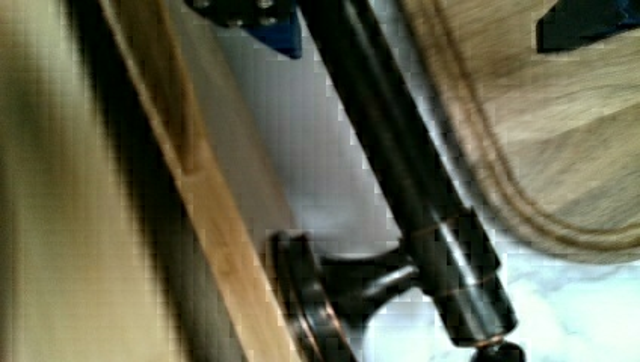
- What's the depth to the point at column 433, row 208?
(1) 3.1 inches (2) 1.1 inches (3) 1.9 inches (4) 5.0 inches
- 4
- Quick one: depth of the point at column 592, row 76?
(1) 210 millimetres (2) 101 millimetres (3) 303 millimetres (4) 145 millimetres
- 1
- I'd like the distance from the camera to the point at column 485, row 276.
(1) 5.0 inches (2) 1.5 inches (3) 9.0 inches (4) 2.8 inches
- 1
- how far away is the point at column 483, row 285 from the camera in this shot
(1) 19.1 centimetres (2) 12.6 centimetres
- 2
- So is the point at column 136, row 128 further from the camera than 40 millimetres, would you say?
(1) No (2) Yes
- 2
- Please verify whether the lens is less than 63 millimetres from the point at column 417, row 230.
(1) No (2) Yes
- 1
